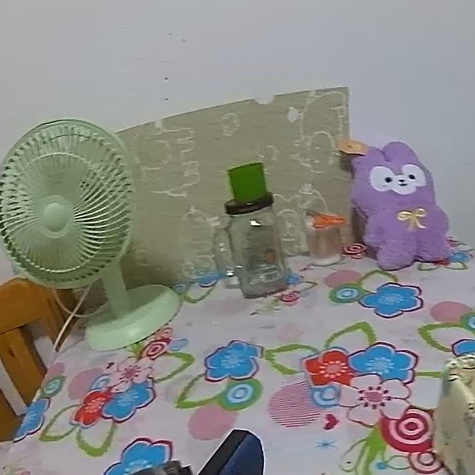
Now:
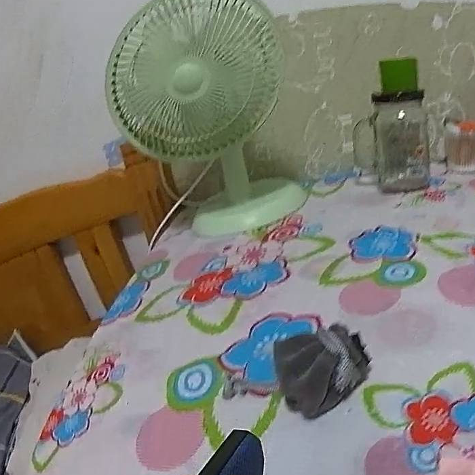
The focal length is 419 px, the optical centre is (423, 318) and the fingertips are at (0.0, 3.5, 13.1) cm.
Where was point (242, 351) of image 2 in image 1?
out of view
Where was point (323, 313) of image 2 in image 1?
[174, 438]
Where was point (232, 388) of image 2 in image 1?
out of view
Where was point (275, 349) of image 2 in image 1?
out of view
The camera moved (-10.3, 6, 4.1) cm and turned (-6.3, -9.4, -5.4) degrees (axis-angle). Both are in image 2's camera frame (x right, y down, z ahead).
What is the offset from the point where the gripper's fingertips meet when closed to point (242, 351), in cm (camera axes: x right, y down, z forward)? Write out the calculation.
In image 1: out of view, so can't triangulate
Depth ~ 30.3 cm
Right of the camera ~ -14.1 cm
Down from the camera ~ 2.6 cm
From the fingertips = (right, down, depth) - fingertips = (-14.1, 2.6, 30.3) - (0.0, 3.5, 13.1) = (-14.1, -0.9, 17.2) cm
Between the fingers? no
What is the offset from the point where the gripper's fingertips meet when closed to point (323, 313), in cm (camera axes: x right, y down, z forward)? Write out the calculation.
In image 1: (174, 438)
Lens distortion: too large to triangulate
Depth ~ 34.0 cm
Right of the camera ~ -8.3 cm
Down from the camera ~ -0.4 cm
From the fingertips = (right, down, depth) - fingertips = (-8.3, -0.4, 34.0) - (0.0, 3.5, 13.1) = (-8.3, -3.9, 20.9) cm
Between the fingers? no
